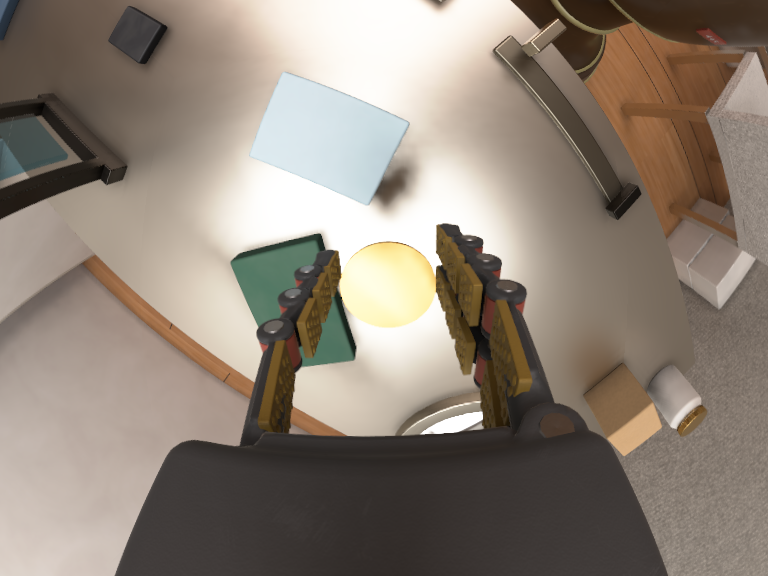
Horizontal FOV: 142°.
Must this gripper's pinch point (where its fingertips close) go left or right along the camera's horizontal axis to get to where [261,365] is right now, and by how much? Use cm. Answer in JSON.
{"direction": "left", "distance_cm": 4.4}

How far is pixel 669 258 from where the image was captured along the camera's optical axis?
0.310 meters

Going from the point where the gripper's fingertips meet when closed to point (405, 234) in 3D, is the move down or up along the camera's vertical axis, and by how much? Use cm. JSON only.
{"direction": "up", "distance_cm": 4.7}

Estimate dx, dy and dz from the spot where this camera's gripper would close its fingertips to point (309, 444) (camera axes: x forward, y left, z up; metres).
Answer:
(-0.115, 0.017, -0.038)

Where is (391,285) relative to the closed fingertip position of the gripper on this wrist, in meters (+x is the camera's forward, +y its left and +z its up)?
(0.022, -0.002, -0.006)

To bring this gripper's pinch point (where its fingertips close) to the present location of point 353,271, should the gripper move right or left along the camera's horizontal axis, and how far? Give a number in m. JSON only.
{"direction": "left", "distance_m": 0.021}

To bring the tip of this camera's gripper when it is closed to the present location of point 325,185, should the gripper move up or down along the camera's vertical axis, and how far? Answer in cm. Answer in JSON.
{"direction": "up", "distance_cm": 8.9}

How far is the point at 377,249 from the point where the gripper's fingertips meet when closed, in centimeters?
2.0

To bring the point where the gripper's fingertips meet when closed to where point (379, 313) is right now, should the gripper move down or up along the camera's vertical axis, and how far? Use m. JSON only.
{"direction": "down", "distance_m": 0.024}

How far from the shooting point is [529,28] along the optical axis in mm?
202

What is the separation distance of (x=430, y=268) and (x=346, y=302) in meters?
0.057

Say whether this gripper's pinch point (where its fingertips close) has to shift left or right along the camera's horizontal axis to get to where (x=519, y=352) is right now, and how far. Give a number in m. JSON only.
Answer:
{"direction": "right", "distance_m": 0.032}

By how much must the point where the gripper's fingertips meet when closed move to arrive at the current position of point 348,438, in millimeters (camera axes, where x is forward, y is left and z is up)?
(-113, 9, -37)

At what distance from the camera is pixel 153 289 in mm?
340

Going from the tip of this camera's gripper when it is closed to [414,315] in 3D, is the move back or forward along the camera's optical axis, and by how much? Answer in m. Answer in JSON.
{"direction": "forward", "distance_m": 0.032}

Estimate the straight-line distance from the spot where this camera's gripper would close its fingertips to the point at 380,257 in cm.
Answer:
1.8

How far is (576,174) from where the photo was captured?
27.1 centimetres

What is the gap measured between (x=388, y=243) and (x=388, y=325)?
0.188 feet

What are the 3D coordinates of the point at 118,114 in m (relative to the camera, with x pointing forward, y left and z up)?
(0.230, 0.316, 0.206)

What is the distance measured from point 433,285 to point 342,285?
56 millimetres
